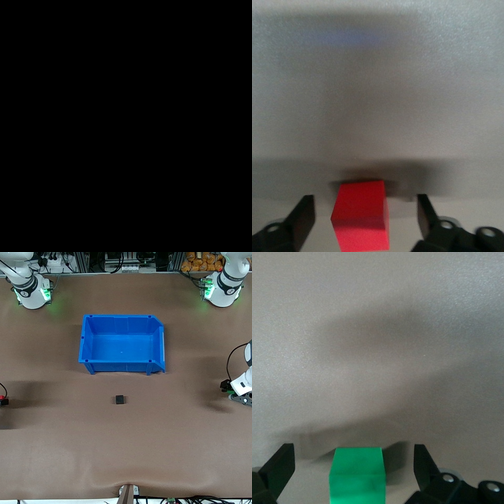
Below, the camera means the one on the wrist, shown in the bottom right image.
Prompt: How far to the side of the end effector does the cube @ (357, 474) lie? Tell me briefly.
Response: Approximately 0.004m right.

